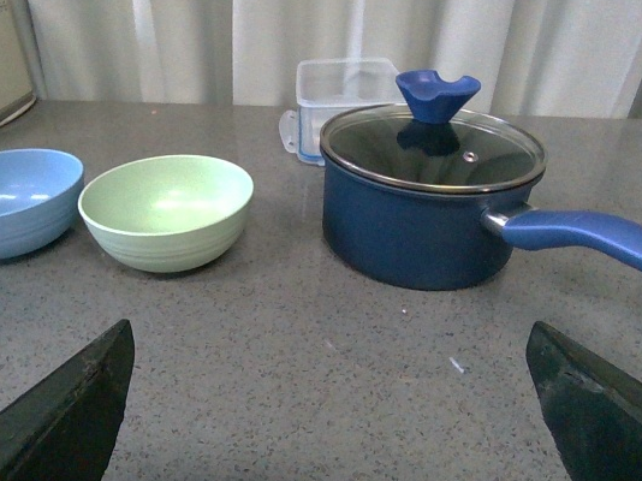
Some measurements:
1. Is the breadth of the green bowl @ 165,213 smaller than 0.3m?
yep
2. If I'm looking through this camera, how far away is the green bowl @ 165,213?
42.4cm
